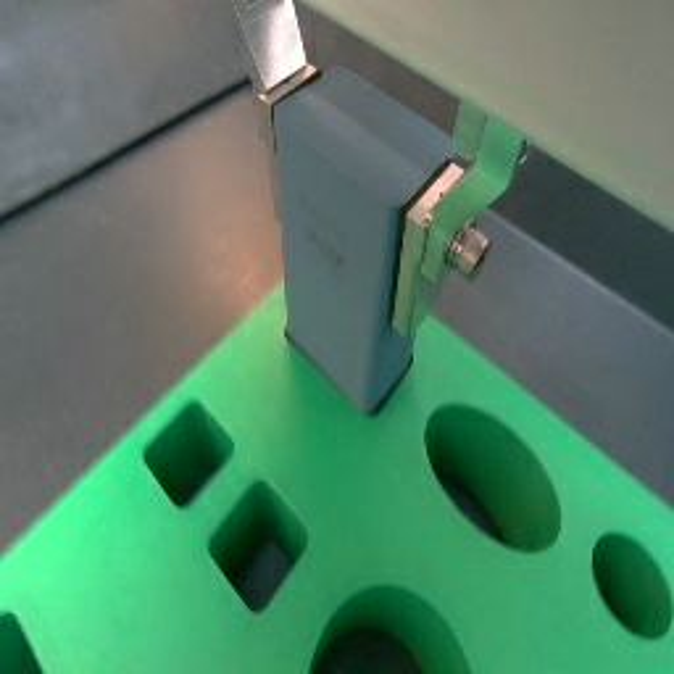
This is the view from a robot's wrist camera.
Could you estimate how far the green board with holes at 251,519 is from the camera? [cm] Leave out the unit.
16.6
